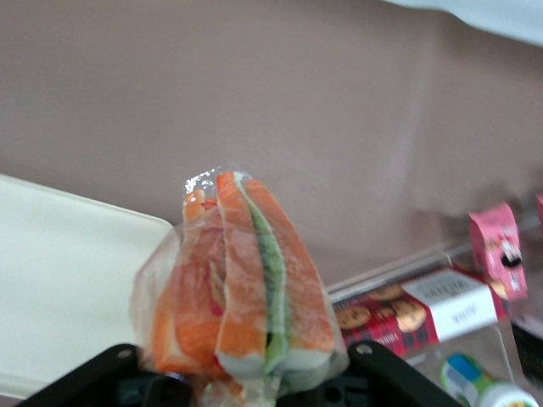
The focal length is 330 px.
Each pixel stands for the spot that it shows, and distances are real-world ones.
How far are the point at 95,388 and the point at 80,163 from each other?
0.402m

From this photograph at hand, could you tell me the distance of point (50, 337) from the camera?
42.2cm

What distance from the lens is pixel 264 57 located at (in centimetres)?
44.6

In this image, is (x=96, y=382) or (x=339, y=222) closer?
(x=96, y=382)

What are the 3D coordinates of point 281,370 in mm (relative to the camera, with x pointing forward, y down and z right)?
(92, 47, 2)

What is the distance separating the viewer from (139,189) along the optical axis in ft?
1.419

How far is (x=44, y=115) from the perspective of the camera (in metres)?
0.420

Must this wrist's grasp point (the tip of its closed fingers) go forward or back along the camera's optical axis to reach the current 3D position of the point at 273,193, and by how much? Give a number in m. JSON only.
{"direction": "forward", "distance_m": 0.294}

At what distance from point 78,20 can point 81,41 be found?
26mm

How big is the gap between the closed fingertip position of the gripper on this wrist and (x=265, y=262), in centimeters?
5.2

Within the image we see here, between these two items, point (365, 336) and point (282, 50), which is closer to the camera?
point (365, 336)

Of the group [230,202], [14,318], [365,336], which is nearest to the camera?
[230,202]

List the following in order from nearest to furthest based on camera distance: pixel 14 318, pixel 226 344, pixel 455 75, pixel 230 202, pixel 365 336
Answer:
pixel 226 344, pixel 230 202, pixel 365 336, pixel 14 318, pixel 455 75

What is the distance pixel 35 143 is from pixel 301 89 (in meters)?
0.358

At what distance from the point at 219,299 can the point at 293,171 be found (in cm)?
36.1

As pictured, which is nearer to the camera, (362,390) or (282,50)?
(362,390)

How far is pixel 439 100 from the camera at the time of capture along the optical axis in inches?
18.56

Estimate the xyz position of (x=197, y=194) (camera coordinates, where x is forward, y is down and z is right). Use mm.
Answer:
(185, -5, -44)

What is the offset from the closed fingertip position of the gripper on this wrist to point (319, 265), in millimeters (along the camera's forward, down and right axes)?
(303, 33, 72)

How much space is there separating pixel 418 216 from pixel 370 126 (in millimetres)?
147

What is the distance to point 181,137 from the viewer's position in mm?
437

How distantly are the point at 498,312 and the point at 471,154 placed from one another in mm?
228

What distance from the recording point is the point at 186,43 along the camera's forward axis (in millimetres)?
435

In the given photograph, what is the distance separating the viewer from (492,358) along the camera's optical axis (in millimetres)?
473

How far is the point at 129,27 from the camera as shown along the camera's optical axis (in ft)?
1.404

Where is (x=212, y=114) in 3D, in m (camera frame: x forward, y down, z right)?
(0.440, -0.121, -0.084)

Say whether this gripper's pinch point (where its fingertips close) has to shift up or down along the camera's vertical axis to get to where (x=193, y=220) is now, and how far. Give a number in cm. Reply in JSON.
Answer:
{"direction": "up", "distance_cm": 4.5}
